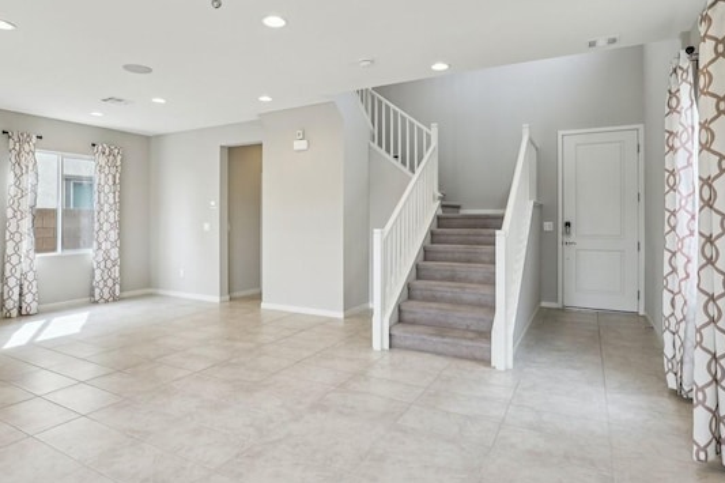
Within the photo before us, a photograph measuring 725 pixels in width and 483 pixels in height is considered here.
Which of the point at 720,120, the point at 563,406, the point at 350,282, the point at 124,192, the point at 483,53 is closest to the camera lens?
the point at 720,120

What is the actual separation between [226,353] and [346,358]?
1.18 m

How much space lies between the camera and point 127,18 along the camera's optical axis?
3.02 meters

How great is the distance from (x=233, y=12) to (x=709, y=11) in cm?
281

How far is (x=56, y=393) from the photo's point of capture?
3288 mm

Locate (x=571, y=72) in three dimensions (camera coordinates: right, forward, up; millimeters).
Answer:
(2958, 6078, 2390)

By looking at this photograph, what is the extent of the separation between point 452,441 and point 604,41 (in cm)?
326

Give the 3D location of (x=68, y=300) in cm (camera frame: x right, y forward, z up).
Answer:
(-442, 656, -87)

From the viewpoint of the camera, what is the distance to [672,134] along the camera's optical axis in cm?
314

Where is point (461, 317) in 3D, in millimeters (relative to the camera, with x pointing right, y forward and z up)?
(981, 4353, -746)

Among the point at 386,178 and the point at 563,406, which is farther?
the point at 386,178

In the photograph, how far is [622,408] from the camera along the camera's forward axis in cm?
302

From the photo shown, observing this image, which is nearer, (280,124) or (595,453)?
(595,453)

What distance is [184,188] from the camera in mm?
7226

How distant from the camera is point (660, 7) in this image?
292 cm

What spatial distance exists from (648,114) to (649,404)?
386 cm

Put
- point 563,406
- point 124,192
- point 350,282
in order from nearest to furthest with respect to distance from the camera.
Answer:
1. point 563,406
2. point 350,282
3. point 124,192

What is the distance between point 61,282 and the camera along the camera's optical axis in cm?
647

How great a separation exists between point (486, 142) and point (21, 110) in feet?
21.5

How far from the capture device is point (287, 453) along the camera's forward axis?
245cm

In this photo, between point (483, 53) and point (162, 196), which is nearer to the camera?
point (483, 53)

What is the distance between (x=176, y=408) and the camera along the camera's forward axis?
3027 millimetres

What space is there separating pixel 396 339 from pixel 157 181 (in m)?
5.44
